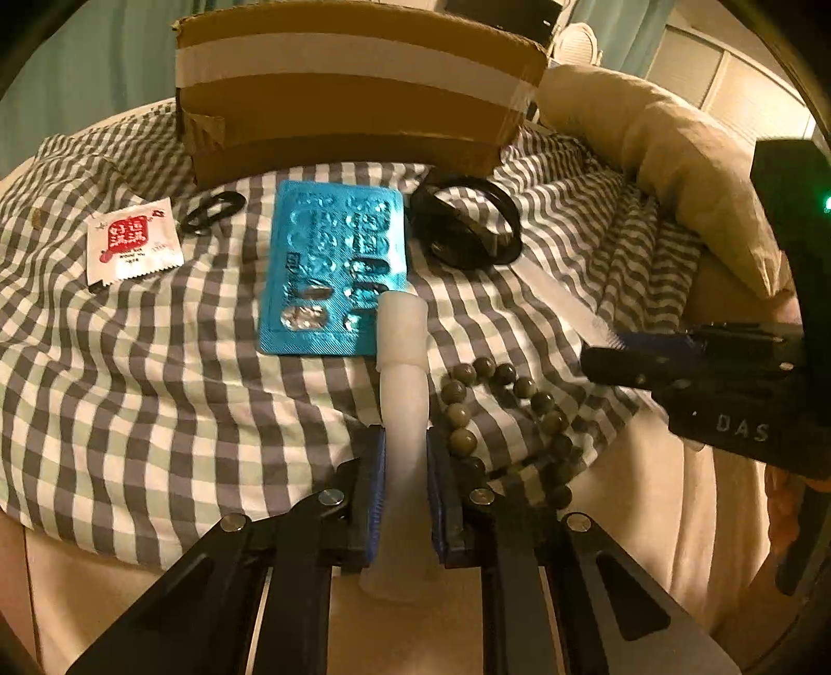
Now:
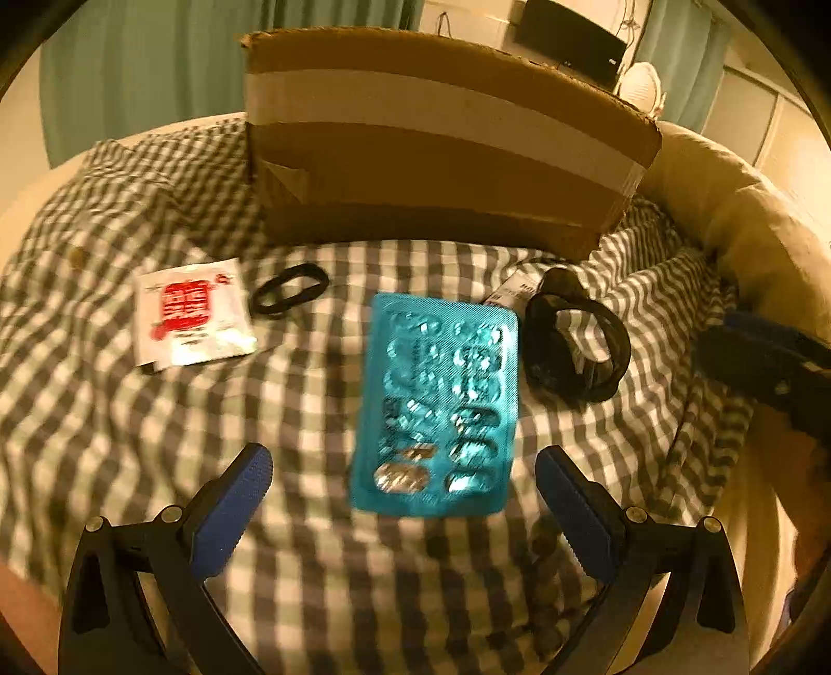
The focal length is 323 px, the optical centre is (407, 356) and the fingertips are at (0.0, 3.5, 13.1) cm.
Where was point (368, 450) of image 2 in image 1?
[273, 300]
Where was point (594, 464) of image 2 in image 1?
[501, 327]
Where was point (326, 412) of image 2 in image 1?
[239, 294]
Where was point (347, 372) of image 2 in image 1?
[258, 265]
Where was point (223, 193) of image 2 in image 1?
[159, 161]
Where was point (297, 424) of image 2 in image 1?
[214, 304]
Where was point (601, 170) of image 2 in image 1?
[487, 89]
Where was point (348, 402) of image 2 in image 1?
[258, 285]
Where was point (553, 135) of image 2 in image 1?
[434, 63]
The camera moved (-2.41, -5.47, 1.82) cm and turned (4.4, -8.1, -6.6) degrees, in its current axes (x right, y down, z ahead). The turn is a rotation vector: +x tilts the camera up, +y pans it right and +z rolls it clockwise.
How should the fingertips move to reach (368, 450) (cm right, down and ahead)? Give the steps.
Same point in image 1: (273, 300)
Lens distortion: small
Without the rotation = (273, 300) rotated by (-4.4, 8.1, 6.6) degrees = (330, 316)
Shift in y = 316 - 450 = -134 px
Pixels from centre = 316 - 356 = -40 px
Depth = (focal length · move down - pixels from centre · move ahead) / shift = (323 · (-5.47) - (-40) · 1.82) / (-134) = (-1766.81 - (-72.8)) / (-134) = -1694.01 / (-134) = 12.6 cm
Right of the camera = (x - centre x) · depth / focal length = (368 - 407) · 12.6 / 323 = -1.5 cm
Down from the camera = (y - centre y) · depth / focal length = (450 - 356) · 12.6 / 323 = 3.7 cm
From the fingertips = (right, down, depth) - fingertips = (-1.5, 3.7, 12.6) - (0.0, 3.5, 13.1) = (-1.5, 0.2, -0.5) cm
If I closed now, would that point be between the fingertips? yes
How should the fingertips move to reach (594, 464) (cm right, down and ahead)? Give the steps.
Same point in image 1: (501, 327)
Lens distortion: too large to triangulate
Estimated depth ≈ 14.8 cm
Right of the camera ≈ 10.2 cm
Down from the camera ≈ 5.9 cm
From the fingertips = (right, down, depth) - fingertips = (10.2, 5.9, 14.8) - (0.0, 3.5, 13.1) = (10.2, 2.4, 1.7) cm
If I closed now, would that point be between the fingertips? no
